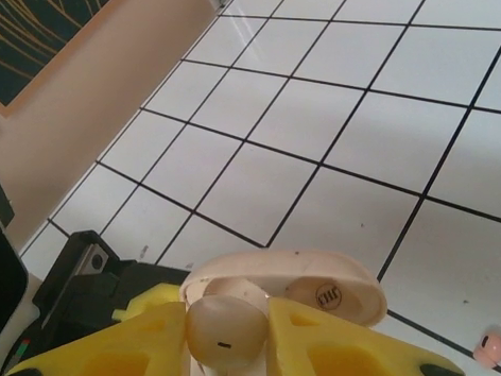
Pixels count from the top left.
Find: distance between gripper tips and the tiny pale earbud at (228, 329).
11 millimetres
